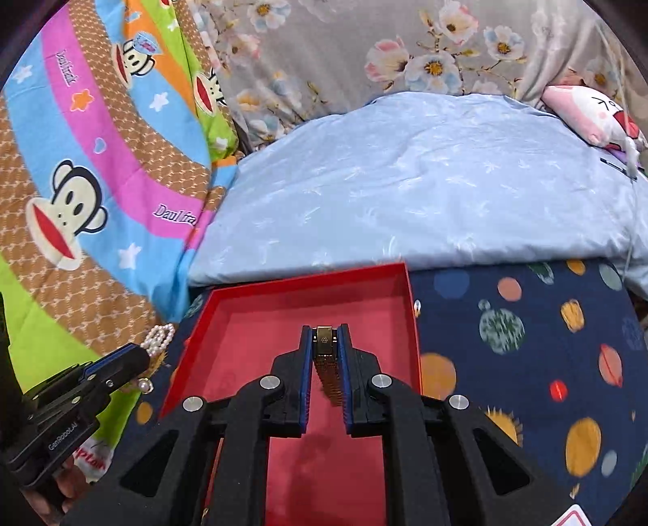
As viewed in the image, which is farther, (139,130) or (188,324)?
(139,130)

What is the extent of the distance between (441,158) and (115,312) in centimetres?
66.3

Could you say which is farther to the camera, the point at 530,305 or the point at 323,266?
the point at 323,266

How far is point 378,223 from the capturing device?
1.058 feet

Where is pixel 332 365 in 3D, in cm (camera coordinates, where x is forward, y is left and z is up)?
(12.4, -0.4, -4.8)

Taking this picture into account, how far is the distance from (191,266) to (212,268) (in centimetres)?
6.2

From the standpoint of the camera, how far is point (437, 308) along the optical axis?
0.243 metres

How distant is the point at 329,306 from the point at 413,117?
2.355 feet

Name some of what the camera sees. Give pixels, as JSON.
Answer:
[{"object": "gold mesh watch band", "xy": [327, 364]}]

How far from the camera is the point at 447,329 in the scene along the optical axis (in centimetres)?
22.3

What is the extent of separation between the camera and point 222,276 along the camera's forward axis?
0.360 meters

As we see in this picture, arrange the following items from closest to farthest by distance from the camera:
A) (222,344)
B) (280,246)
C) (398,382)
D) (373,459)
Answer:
(398,382) → (373,459) → (222,344) → (280,246)

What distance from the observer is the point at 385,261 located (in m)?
0.277

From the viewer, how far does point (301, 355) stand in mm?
96

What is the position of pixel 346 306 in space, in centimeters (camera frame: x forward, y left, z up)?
(28.2, -2.4, -3.9)

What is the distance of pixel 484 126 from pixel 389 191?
1.581 feet

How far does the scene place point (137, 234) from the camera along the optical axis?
40.8cm

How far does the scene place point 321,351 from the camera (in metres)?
0.116
